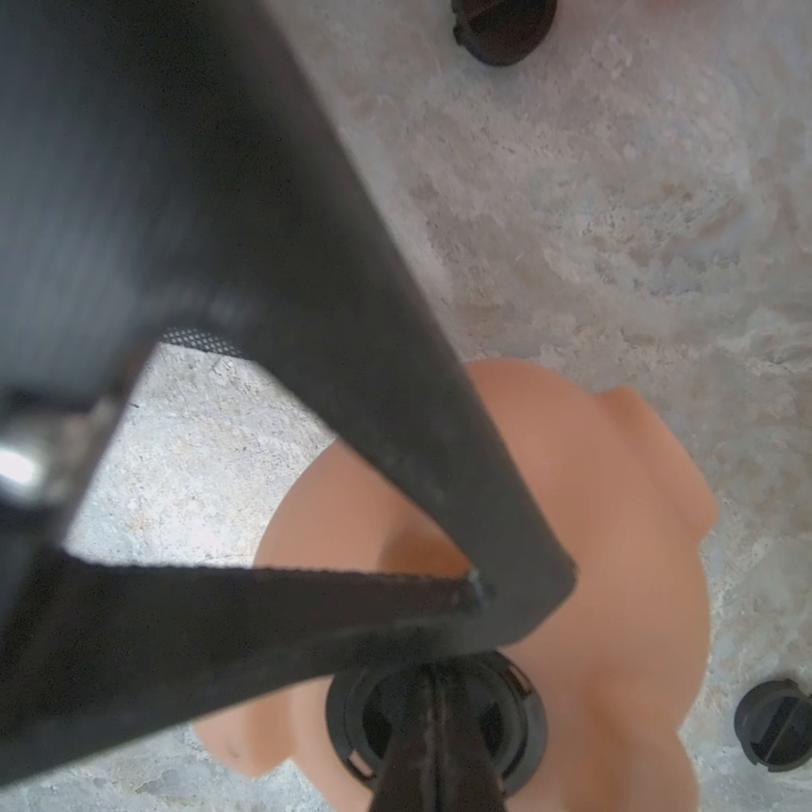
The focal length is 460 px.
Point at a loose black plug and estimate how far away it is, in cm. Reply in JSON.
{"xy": [779, 725], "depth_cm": 19.6}
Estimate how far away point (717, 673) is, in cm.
19.9
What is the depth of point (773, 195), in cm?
17.8
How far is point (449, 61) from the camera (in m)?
0.17
